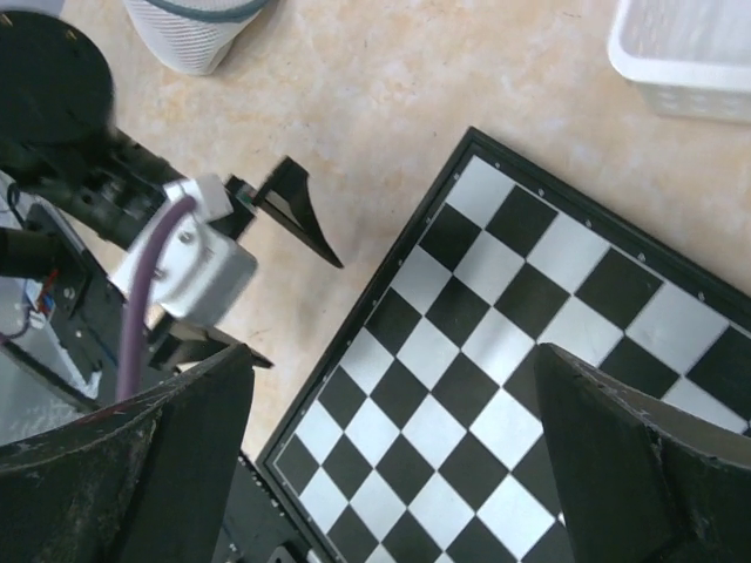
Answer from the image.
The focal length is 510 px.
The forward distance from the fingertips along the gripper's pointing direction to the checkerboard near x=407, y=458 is 52 millimeters.
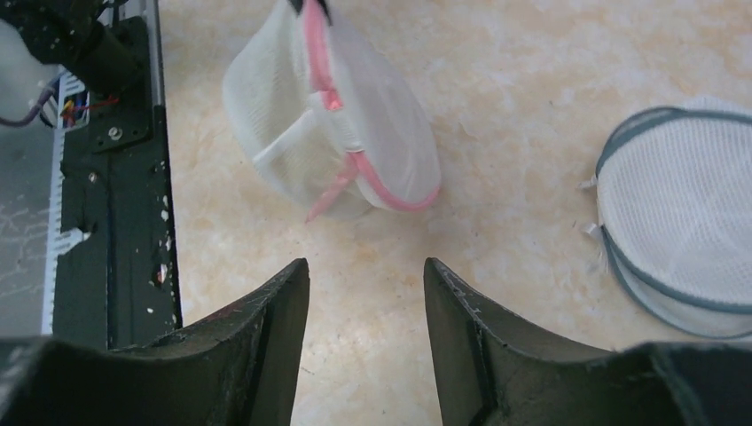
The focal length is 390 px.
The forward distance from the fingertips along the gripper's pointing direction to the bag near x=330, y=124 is 81 millimeters.
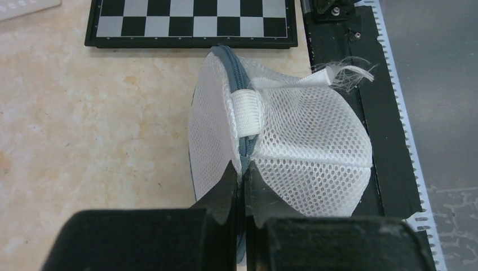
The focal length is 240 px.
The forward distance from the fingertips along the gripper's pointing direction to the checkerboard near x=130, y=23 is 285 millimeters.
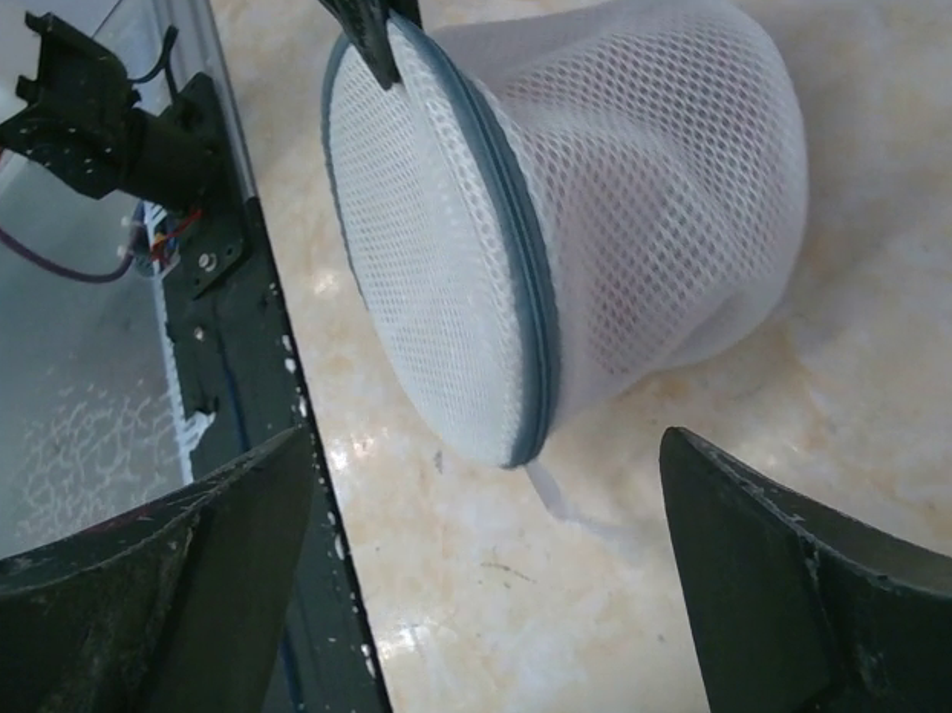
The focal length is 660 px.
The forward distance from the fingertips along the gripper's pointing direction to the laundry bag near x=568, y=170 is 70 millimeters.
